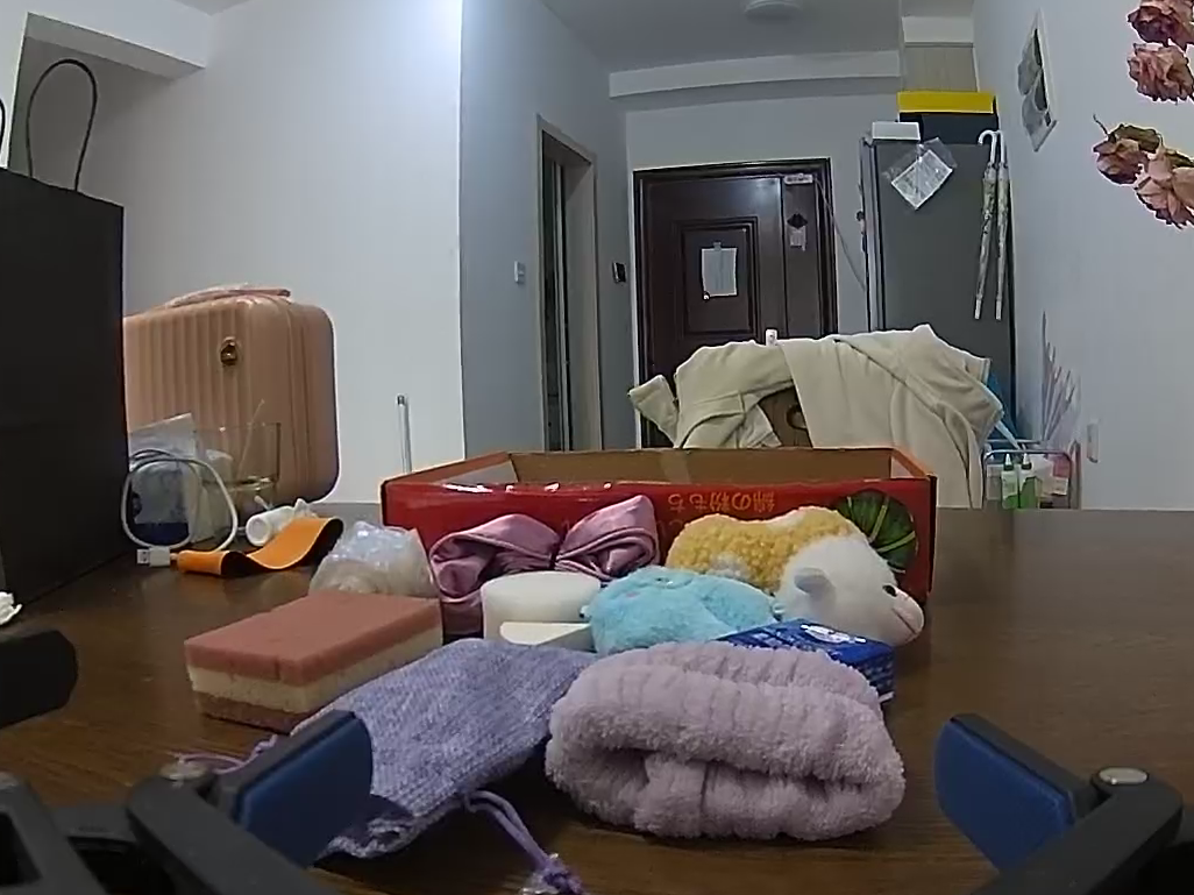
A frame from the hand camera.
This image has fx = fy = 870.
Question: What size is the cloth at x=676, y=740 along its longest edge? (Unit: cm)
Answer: 9.7 cm.

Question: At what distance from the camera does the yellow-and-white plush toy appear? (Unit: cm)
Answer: 39.0 cm.

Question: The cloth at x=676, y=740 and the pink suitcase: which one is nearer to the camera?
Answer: The cloth.

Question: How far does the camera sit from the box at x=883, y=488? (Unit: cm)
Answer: 45.7 cm.

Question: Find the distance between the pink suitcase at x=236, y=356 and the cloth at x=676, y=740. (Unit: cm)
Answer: 73.3 cm.

